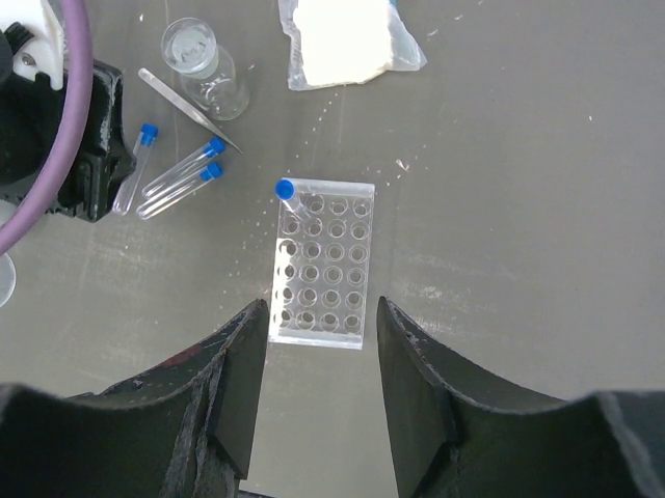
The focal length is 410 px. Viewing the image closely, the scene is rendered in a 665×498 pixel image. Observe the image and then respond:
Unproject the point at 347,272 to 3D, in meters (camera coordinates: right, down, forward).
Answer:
(0.013, 0.017, 0.359)

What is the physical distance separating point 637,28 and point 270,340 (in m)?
0.426

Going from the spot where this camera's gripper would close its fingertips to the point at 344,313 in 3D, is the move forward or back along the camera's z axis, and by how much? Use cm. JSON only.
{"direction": "forward", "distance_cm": 21.0}

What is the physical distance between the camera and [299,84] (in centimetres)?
35.3

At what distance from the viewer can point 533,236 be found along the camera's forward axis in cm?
35.5

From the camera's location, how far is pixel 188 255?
36.4cm

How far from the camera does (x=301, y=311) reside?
1.182ft

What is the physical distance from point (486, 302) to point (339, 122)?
0.673 ft

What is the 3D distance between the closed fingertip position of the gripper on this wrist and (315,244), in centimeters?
21.4

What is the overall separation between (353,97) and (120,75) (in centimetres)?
19.7

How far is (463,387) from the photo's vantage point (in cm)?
7.4

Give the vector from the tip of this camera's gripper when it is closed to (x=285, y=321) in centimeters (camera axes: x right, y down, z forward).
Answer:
(-3.8, 4.1, 21.2)

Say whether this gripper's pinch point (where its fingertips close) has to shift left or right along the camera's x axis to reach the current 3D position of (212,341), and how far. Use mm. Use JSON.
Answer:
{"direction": "left", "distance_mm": 27}

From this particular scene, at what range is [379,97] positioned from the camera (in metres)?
0.362

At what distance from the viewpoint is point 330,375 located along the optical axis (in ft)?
1.177

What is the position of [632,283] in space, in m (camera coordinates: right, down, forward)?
(0.262, 0.027, 0.352)

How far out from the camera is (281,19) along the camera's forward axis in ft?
1.151

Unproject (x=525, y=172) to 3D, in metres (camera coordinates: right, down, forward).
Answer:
(0.170, -0.070, 0.357)

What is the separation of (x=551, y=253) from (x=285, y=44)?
0.302 metres

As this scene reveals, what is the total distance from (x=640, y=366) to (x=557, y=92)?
0.824ft

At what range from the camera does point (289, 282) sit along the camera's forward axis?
361mm

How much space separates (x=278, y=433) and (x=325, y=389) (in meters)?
0.057
